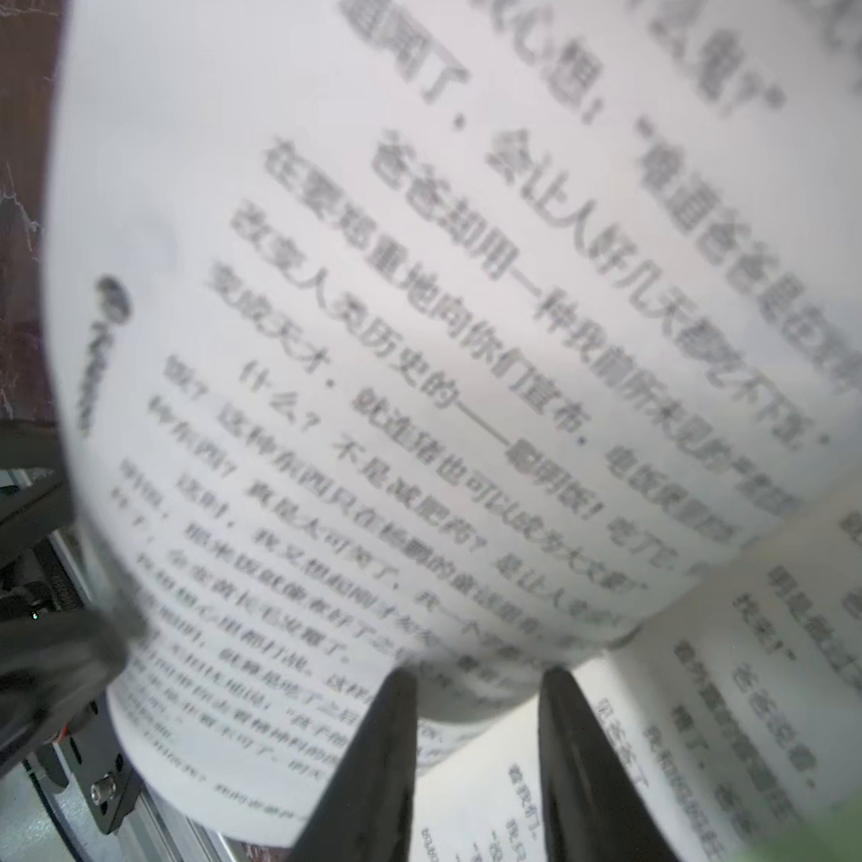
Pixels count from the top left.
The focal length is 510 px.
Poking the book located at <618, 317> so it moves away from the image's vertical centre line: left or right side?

left

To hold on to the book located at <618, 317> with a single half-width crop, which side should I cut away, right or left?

left

